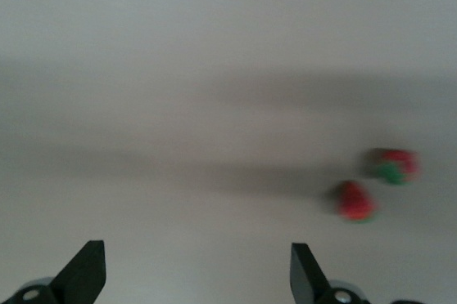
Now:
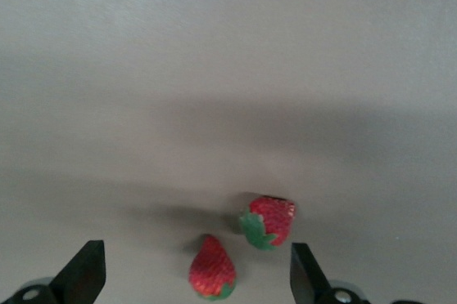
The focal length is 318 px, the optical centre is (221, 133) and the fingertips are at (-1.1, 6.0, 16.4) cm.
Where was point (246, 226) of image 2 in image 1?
[383, 171]
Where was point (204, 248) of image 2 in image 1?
[349, 190]
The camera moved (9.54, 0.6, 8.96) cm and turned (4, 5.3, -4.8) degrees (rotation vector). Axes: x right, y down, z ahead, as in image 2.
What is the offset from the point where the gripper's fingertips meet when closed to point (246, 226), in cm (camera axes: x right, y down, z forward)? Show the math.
In image 1: (383, 171)
Lens distortion: small
With the camera's turn undone = (383, 171) rotated by (-4, -5.3, 4.8) degrees = (345, 204)
Parallax in x = 345 - 246 = 99 px
Pixels from centre = 345 - 221 = 124 px
Depth = (focal length * move right - pixels from centre * move ahead) / parallax = (318 * 9.54 - 124 * 8.96) / 99 = (3033.72 - 1111.04) / 99 = 1922.68 / 99 = 19.4 cm
Right of the camera = (x - centre x) * depth / focal length = (246 - 221) * 19.4 / 318 = 1.5 cm
Down from the camera = (y - centre y) * depth / focal length = (226 - 133) * 19.4 / 318 = 5.7 cm
Offset = (right, down, depth) - fingertips = (1.5, 5.7, 19.4) - (-1.1, 6.0, 16.4) = (2.6, -0.3, 3.0) cm
Is that point where the fingertips would close? no
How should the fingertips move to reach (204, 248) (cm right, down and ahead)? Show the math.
In image 1: (349, 190)
Lens distortion: small
With the camera's turn undone = (349, 190) rotated by (-4, -5.3, 4.8) degrees = (312, 220)
Parallax in x = 312 - 204 = 108 px
Pixels from centre = 312 - 221 = 91 px
Depth = (focal length * move right - pixels from centre * move ahead) / parallax = (318 * 9.54 - 91 * 8.96) / 108 = (3033.72 - 815.36) / 108 = 2218.36 / 108 = 20.5 cm
Right of the camera = (x - centre x) * depth / focal length = (204 - 221) * 20.5 / 318 = -1.1 cm
Down from the camera = (y - centre y) * depth / focal length = (248 - 133) * 20.5 / 318 = 7.4 cm
Offset = (right, down, depth) - fingertips = (-1.1, 7.4, 20.5) - (-1.1, 6.0, 16.4) = (0.0, 1.4, 4.1) cm
Is that point where the fingertips would close? no
